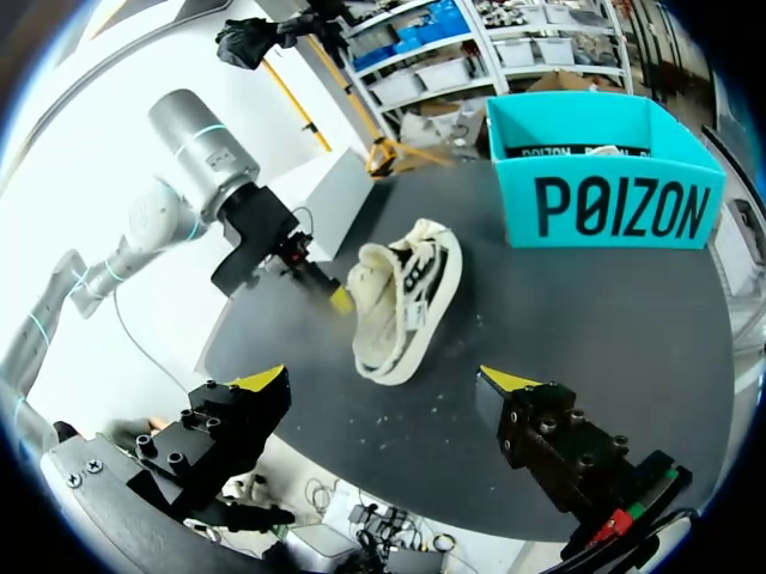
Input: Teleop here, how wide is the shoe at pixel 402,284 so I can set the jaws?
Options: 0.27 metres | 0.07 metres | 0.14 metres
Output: 0.14 metres
